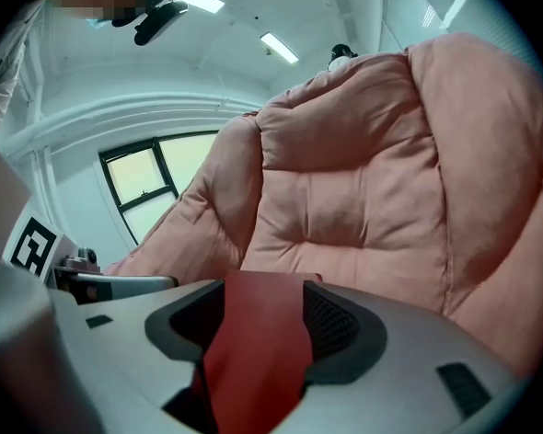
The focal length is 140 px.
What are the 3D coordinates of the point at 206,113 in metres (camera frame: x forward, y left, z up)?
(2.027, 1.177, 1.914)

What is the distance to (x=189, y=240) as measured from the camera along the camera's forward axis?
0.239 metres

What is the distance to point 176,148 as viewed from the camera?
1.936 meters

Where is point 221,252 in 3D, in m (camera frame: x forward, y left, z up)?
(0.271, 0.103, -0.074)

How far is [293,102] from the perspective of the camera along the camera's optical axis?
231 millimetres

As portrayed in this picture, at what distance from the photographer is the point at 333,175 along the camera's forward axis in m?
0.231

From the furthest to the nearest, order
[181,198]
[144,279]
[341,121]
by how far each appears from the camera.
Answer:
[181,198] > [341,121] > [144,279]

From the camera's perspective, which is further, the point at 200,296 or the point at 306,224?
the point at 306,224

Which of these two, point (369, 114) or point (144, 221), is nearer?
point (369, 114)

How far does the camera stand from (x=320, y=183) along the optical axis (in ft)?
0.795

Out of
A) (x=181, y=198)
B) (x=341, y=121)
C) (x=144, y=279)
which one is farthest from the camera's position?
(x=181, y=198)

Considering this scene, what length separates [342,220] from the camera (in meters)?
0.205

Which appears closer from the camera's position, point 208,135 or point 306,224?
point 306,224

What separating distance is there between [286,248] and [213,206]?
188mm

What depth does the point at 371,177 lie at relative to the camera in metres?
0.179

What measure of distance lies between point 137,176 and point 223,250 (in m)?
2.356

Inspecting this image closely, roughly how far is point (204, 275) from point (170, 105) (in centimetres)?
232.9

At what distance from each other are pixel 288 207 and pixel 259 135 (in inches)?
8.52

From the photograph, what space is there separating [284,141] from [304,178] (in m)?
0.088

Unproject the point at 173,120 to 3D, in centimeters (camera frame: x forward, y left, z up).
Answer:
(166.1, 157.9, 157.1)

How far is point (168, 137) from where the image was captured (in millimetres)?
1810

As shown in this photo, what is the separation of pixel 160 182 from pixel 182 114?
3.897 ft

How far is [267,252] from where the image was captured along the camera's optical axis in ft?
0.883
